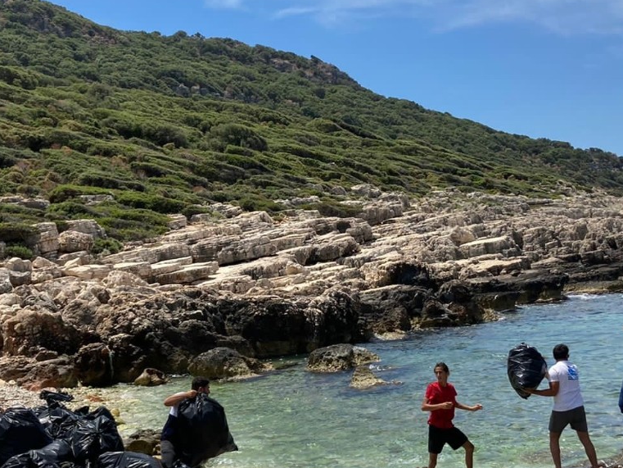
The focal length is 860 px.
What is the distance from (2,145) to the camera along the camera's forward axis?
41878mm

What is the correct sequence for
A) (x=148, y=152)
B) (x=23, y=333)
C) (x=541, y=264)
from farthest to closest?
(x=148, y=152) → (x=541, y=264) → (x=23, y=333)

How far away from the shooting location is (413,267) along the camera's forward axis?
99.8 ft

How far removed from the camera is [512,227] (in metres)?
43.7

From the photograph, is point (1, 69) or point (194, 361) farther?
point (1, 69)

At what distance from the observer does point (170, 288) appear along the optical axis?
81.9 ft

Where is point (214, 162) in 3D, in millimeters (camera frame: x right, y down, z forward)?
(-5648, -4086, 49638)

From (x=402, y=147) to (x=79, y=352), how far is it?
56700 mm

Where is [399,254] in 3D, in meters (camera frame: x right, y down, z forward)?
(3.34, 0.80, 33.11)

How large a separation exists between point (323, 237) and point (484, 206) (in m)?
20.0

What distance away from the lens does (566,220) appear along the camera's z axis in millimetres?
49628

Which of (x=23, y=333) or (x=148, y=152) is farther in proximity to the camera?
(x=148, y=152)

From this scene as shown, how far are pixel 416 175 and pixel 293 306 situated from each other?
129ft

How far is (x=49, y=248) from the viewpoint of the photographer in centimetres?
2845

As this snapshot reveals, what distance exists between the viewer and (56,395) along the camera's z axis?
1188 centimetres

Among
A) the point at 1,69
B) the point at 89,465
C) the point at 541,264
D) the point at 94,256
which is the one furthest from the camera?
the point at 1,69

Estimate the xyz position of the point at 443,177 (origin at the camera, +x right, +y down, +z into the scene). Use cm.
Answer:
(943, -403, 6304)

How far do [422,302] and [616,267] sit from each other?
45.9ft

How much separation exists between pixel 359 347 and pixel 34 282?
9245 mm

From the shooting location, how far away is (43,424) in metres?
9.28

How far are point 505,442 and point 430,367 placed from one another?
6854 mm

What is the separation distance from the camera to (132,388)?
18.5m

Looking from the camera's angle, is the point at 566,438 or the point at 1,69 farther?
the point at 1,69
